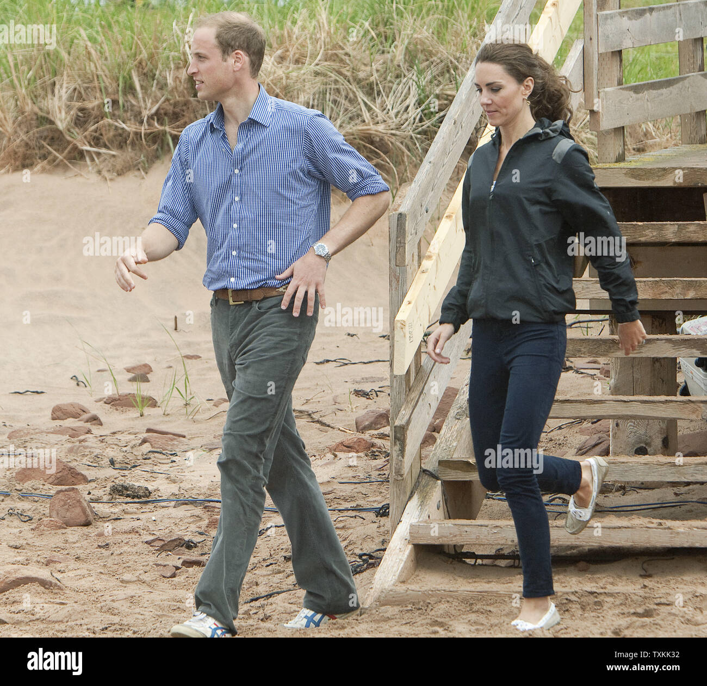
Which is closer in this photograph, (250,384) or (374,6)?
(250,384)

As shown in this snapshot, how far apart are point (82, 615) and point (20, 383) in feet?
29.8

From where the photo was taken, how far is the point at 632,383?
10.8 m

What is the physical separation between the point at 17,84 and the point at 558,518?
1263cm

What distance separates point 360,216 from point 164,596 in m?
2.21

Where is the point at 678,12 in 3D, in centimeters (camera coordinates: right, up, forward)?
(204, 207, 1206)

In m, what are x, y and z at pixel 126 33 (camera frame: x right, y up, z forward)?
(-2.50, 3.41, 21.20)

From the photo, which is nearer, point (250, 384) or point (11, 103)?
point (250, 384)

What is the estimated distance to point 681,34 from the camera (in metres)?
12.2

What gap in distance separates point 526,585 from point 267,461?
98 cm

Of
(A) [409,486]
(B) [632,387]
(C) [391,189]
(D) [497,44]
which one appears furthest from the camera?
(C) [391,189]

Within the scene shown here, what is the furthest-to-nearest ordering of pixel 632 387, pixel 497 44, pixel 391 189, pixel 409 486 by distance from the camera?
pixel 391 189 > pixel 632 387 > pixel 409 486 > pixel 497 44

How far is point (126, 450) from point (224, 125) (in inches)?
240

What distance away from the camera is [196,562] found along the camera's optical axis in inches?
351

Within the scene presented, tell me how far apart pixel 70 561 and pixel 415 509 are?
1.80 metres

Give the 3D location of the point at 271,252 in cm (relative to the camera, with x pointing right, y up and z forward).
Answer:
(-27, 30, 645)

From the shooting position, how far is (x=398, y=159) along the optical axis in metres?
20.3

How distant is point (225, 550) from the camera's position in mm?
6285

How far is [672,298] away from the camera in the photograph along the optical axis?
9398mm

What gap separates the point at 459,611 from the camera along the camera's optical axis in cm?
674

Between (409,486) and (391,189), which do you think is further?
(391,189)

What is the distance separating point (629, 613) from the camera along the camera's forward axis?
642cm

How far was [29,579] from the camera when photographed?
800cm
